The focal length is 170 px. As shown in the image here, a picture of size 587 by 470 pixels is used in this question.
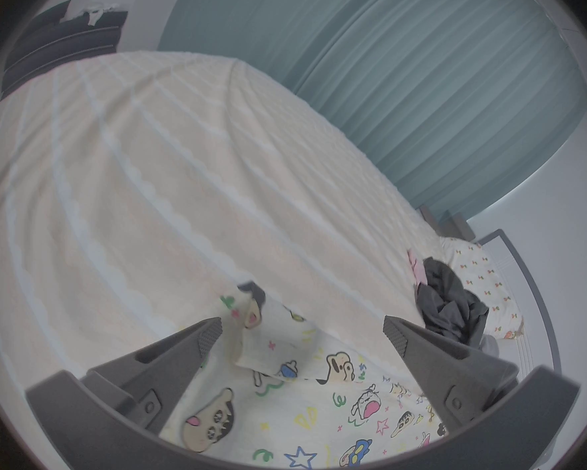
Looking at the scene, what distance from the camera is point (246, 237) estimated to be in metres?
0.187

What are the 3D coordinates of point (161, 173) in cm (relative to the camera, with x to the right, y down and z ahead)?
(-15.3, -7.0, 16.4)

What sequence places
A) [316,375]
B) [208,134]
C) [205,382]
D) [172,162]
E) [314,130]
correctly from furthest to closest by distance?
[314,130], [208,134], [172,162], [316,375], [205,382]

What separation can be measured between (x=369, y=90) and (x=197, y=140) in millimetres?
1155

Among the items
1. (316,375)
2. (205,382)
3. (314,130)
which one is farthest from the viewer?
(314,130)

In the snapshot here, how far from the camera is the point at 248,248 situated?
0.182 m

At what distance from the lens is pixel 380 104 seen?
2.800ft

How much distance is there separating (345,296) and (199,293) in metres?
0.181

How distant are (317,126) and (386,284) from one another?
0.629 meters

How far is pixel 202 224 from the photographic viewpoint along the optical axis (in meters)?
0.167

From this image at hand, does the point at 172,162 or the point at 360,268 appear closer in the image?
the point at 172,162

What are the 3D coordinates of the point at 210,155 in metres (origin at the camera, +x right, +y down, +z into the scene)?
(-0.119, -0.112, 0.218)

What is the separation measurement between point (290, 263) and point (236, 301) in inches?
3.10

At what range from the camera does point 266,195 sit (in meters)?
0.240

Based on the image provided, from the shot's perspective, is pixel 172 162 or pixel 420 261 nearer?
pixel 172 162

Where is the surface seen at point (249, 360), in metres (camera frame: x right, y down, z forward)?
(-0.035, 0.098, 0.116)

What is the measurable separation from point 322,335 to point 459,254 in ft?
3.487

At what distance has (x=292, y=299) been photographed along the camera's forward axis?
0.582 feet

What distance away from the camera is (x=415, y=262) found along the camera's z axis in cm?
43.2

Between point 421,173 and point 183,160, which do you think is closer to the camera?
point 183,160

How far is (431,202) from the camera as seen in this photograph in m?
1.185

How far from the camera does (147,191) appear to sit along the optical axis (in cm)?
14.6

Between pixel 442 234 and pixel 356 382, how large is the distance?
1403 millimetres
